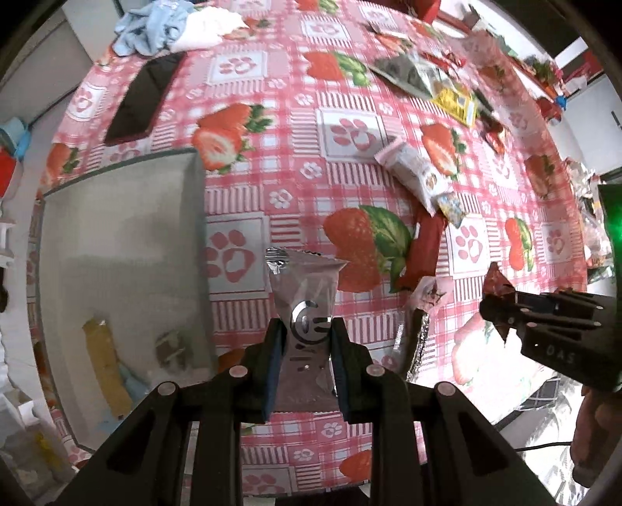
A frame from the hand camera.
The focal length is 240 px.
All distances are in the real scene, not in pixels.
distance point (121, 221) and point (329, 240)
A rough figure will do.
0.20 m
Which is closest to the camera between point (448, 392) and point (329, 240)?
Point (448, 392)
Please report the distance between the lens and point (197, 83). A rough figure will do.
0.21 m
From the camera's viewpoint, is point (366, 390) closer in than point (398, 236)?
Yes
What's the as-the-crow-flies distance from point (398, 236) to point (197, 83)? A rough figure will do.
0.30 m
